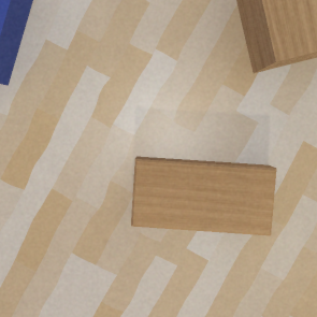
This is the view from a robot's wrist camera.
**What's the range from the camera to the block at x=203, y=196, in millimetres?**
210 mm

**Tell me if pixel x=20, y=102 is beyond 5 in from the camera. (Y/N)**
Y

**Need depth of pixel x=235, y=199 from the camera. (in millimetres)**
210 mm

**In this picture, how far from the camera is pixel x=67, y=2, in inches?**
9 in

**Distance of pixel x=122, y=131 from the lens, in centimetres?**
23 cm

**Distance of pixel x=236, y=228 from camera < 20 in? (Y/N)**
Y

